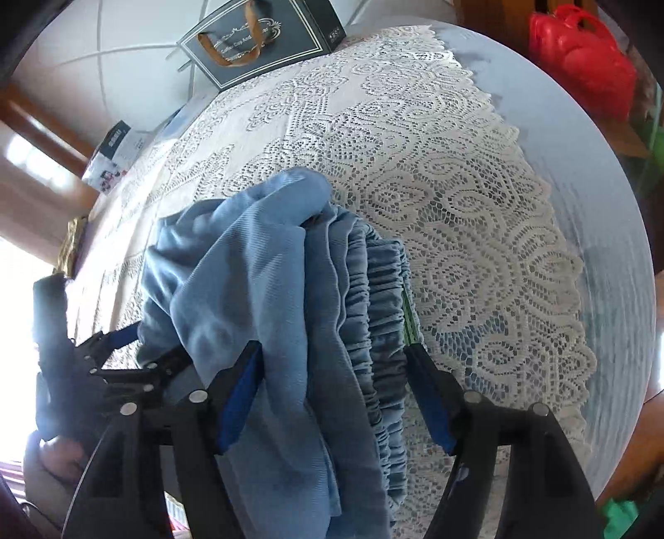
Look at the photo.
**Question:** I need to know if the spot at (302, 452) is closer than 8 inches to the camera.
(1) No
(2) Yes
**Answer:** 2

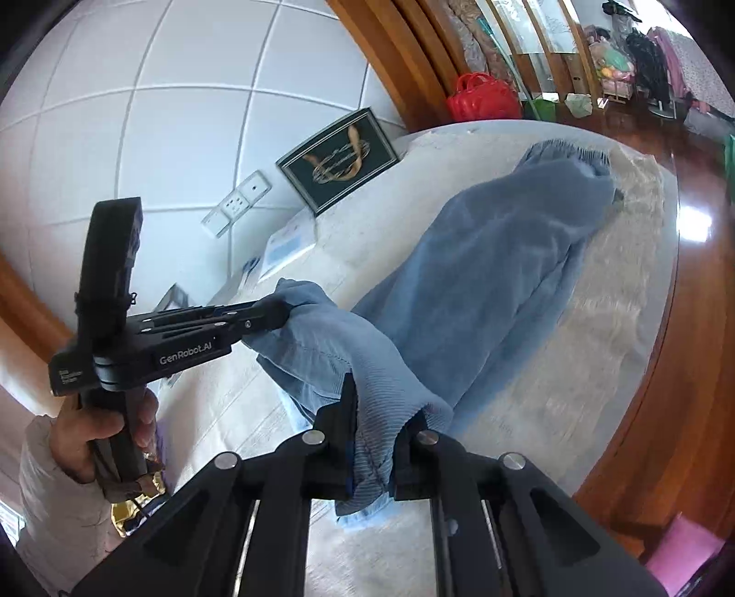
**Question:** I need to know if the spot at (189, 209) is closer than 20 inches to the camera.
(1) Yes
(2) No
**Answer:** 2

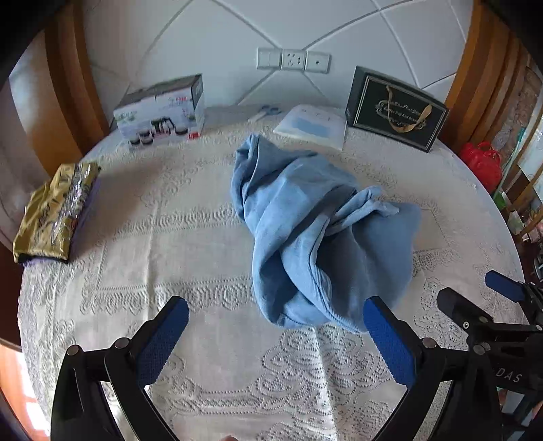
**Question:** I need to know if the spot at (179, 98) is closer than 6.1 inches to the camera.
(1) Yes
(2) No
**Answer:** 2

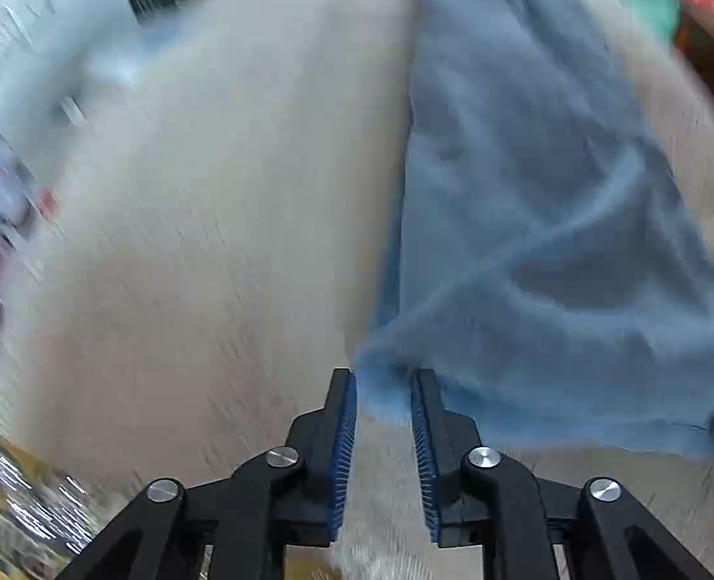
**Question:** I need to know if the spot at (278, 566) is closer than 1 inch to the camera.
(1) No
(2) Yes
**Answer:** 1

